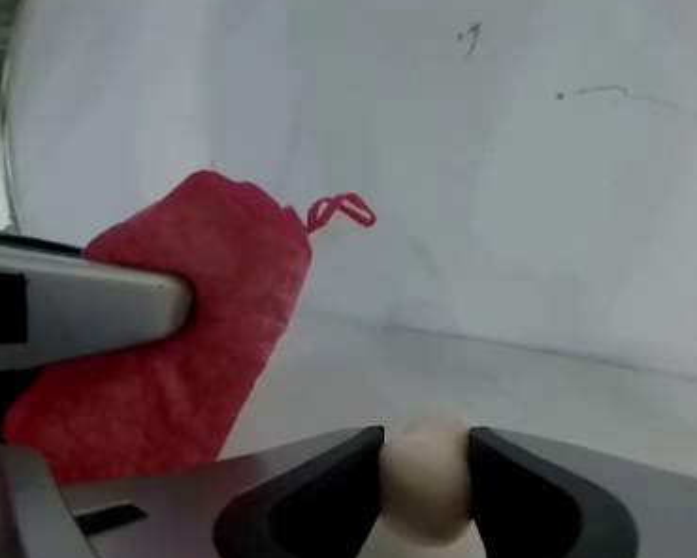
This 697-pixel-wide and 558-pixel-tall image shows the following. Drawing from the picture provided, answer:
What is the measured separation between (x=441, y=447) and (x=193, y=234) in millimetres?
124

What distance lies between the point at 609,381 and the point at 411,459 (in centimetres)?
15.8

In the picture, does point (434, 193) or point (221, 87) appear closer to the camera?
point (434, 193)

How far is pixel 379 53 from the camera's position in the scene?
16.6 cm

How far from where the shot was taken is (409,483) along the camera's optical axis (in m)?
0.08

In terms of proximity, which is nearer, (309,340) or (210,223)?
(210,223)

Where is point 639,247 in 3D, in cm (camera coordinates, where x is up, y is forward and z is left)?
(2.2, 12.0, -18.2)

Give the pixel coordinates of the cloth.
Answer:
(236, 296)

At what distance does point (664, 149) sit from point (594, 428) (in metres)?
0.18

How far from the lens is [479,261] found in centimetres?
18.2

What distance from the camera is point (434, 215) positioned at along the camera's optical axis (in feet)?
0.61

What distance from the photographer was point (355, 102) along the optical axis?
7.38 inches

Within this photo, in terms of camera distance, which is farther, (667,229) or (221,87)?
(221,87)

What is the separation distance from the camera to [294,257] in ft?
0.43

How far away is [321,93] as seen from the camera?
7.78 inches

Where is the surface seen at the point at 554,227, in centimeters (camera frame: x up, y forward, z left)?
(3.5, 14.8, -12.9)

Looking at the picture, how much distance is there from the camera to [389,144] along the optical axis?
0.19 meters

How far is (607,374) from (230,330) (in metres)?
0.23
